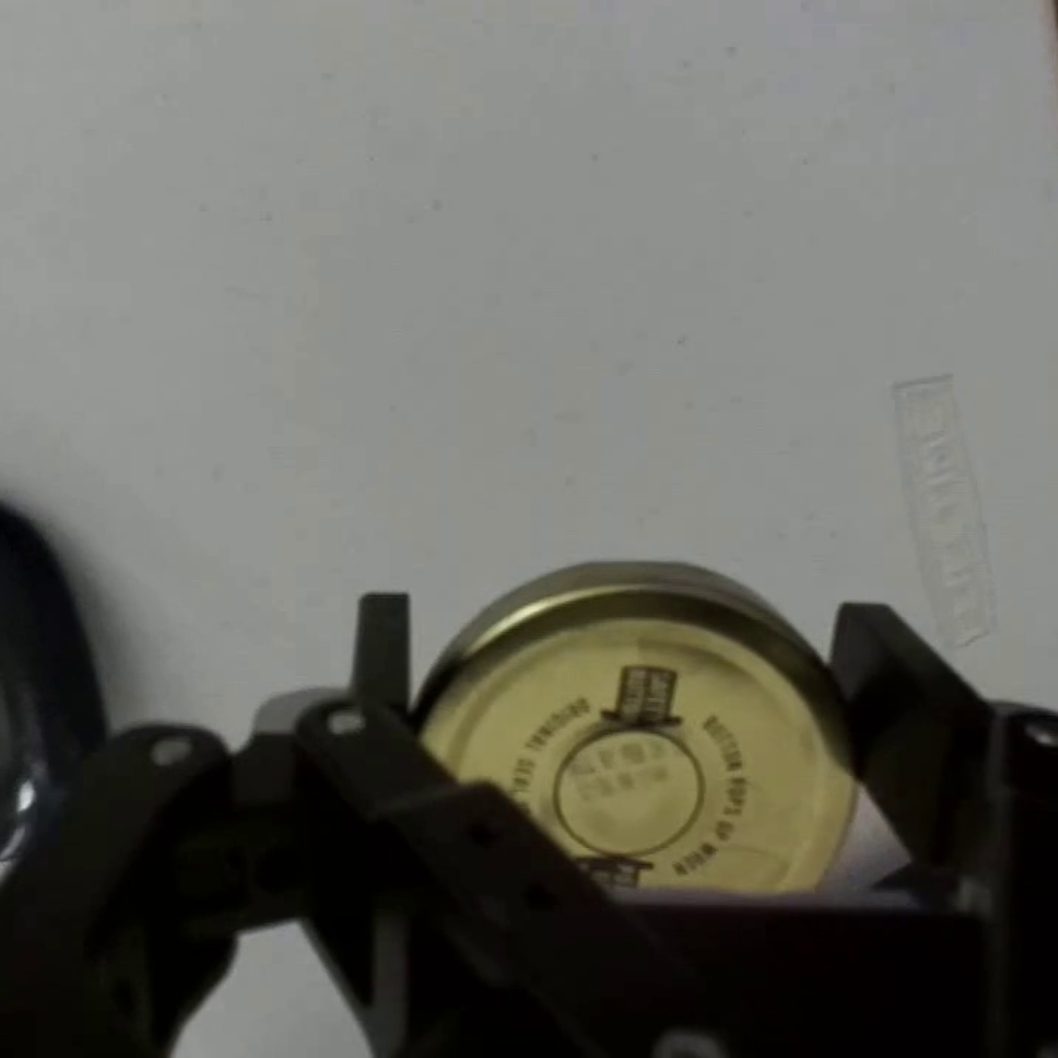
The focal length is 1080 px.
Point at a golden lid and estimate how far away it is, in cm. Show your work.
Pixel: (629, 695)
Edges: (492, 605), (836, 849)
Apparent size = sqrt((836 - 492)^2 + (849 - 605)^2) = 422 px
Real size: about 5.9 cm
Depth = focal length * real size / apparent size = 1080 * 5.9 / 422 = 15.1 cm
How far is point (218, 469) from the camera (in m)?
0.26
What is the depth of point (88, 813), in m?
0.10
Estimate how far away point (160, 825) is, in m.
0.10
